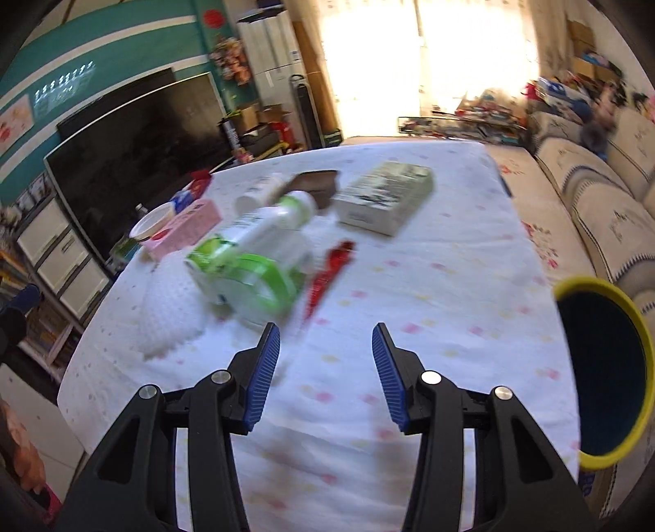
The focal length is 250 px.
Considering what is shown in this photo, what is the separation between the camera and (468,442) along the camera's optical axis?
4.13 inches

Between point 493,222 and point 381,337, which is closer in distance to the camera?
point 381,337

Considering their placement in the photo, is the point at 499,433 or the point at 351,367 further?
the point at 351,367

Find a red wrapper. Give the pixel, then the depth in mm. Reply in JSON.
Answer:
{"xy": [327, 274], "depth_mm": 230}

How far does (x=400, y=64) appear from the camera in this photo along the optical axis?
73.31 inches

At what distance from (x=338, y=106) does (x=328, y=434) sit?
9.894ft

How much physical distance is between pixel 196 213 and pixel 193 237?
3.7 centimetres

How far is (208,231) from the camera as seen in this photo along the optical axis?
35.3 cm

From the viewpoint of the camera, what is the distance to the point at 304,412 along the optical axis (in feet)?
0.481

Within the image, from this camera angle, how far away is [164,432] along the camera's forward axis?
5.3 centimetres

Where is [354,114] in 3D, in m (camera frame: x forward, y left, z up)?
(2.448, -0.324, 1.722)

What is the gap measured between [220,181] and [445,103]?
2609mm

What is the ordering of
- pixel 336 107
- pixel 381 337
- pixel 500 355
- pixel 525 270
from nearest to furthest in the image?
pixel 381 337 → pixel 500 355 → pixel 525 270 → pixel 336 107

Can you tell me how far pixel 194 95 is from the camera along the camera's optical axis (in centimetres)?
144.5

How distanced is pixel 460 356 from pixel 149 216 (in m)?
0.501

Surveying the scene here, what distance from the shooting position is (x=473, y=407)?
61 millimetres

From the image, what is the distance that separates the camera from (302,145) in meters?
2.338

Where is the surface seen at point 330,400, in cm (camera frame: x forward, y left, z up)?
(15.0, -0.4, -8.7)

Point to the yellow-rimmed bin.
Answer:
(605,375)
